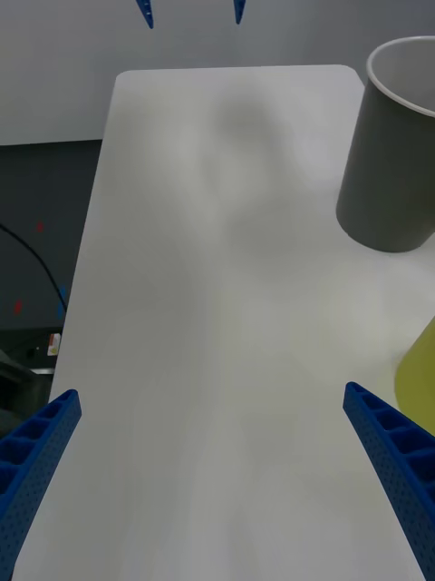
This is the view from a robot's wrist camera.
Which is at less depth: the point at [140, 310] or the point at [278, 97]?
The point at [140, 310].
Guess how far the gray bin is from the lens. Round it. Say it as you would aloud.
Forty-six centimetres.
